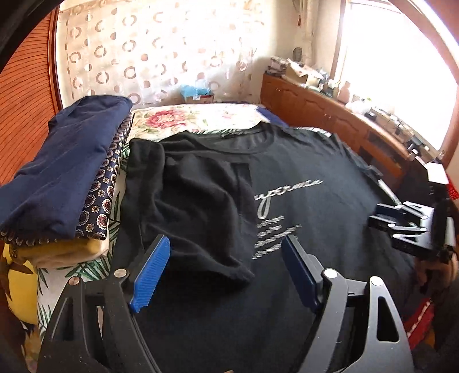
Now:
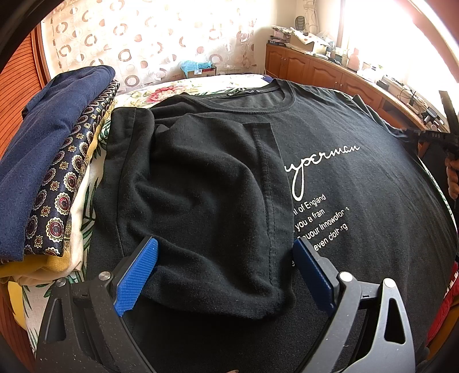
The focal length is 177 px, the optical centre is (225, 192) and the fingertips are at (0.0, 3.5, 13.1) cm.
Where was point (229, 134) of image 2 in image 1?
[218, 170]
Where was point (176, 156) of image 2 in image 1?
[181, 183]
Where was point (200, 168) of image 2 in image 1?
[197, 193]
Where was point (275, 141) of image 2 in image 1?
[250, 177]
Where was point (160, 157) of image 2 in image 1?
[170, 183]
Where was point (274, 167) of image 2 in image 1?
[248, 195]
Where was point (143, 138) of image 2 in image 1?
[158, 167]
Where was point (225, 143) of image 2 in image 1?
[215, 176]
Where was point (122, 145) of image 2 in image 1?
[140, 169]
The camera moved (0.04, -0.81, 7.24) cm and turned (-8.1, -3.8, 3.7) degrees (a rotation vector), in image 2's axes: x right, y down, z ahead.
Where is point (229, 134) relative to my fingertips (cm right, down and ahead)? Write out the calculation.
Same point in image 1: (218, 170)
Lens distortion: too large to triangulate
Estimated depth ≈ 16.2 cm
Right of the camera ≈ 0.4 cm
Down from the camera ≈ -5.5 cm
From the fingertips = (right, down, depth) - fingertips = (0.4, -5.5, 16.2) - (0.0, 3.5, 13.1) = (0.4, -9.0, 3.1) cm
If I closed now, would that point be between the fingertips? no
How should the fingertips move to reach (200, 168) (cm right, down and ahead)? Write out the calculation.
Same point in image 1: (197, 193)
Lens distortion: small
With the camera's turn undone = (197, 193) rotated by (8.1, 3.8, -3.7) degrees = (208, 169)
Shift in x = 208 - 200 = 8 px, too small to triangulate
Estimated depth ≈ 13.7 cm
Right of the camera = (x - centre x) * depth / focal length = (200 - 225) * 13.7 / 177 = -1.9 cm
Down from the camera = (y - centre y) * depth / focal length = (168 - 192) * 13.7 / 177 = -1.9 cm
From the fingertips = (right, down, depth) - fingertips = (-1.9, -1.9, 13.7) - (0.0, 3.5, 13.1) = (-1.9, -5.4, 0.6) cm
If I closed now, would that point be between the fingertips? no
